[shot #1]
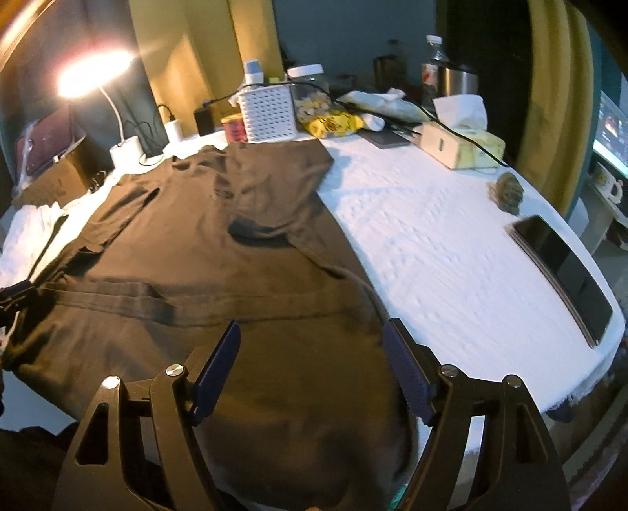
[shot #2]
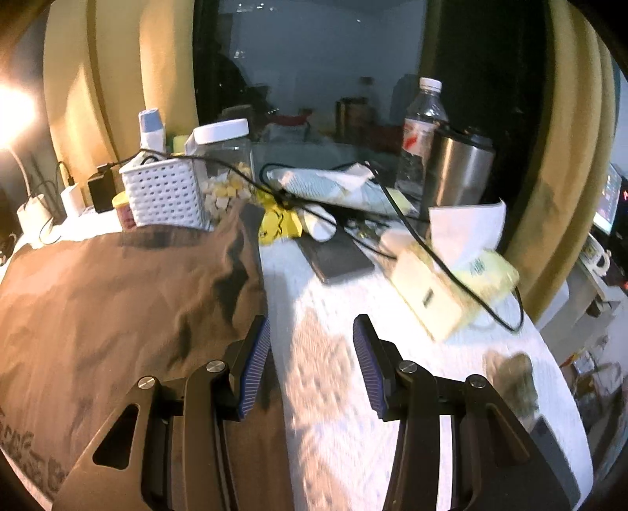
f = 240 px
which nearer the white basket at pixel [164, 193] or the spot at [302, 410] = the spot at [302, 410]
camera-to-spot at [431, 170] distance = 274 millimetres
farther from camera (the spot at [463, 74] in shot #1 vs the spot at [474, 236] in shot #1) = the spot at [463, 74] in shot #1
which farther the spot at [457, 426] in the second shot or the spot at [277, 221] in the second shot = the spot at [277, 221] in the second shot
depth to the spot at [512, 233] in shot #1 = 190 millimetres
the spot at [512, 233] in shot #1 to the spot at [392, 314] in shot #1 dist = 171 millimetres
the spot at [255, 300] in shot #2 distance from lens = 201 millimetres
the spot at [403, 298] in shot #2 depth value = 228 millimetres
